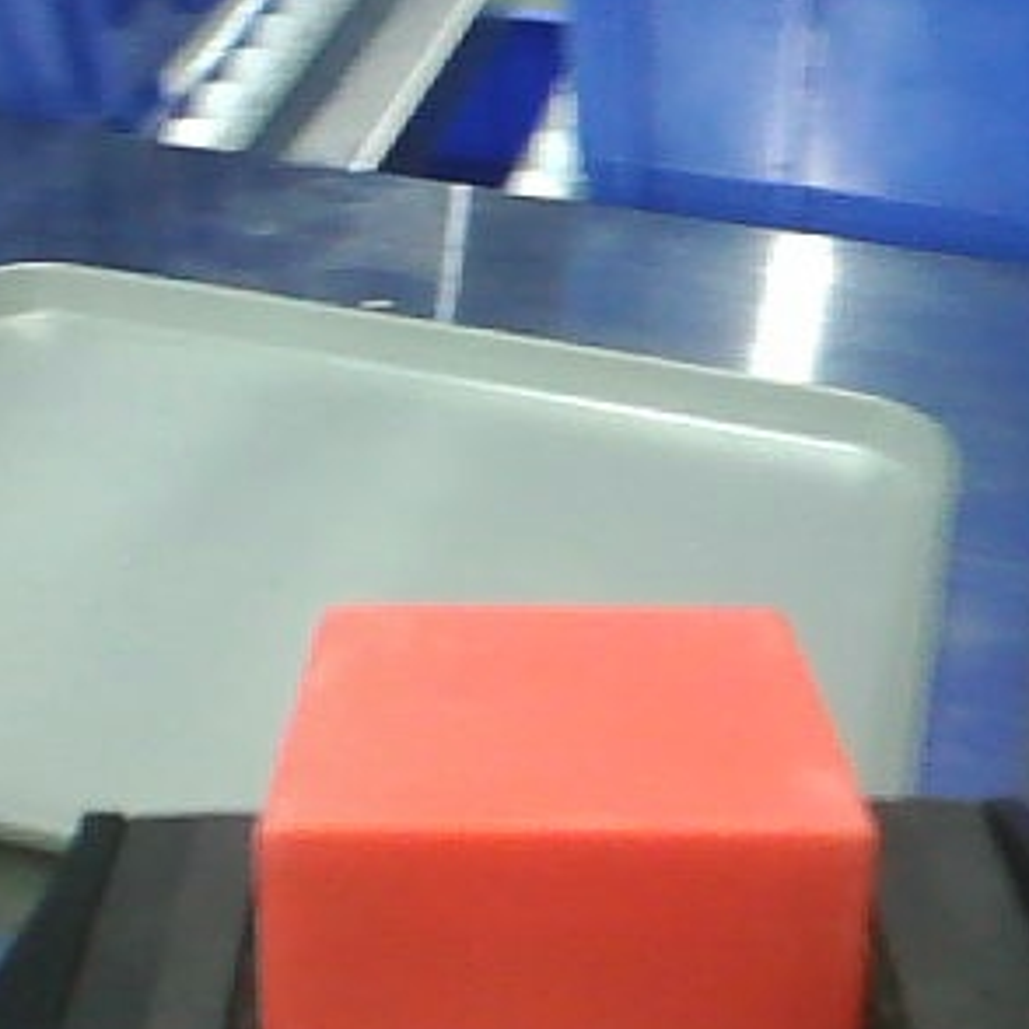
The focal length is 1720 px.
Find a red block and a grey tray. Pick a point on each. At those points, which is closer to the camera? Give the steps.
Red block: at (558, 953), depth ~ 9.2 cm
Grey tray: at (239, 554), depth ~ 50.0 cm
Depths: 9.2 < 50.0
Closer to the camera: red block
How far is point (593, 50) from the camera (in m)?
0.67
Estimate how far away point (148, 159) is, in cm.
71.3
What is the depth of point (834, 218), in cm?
68.2
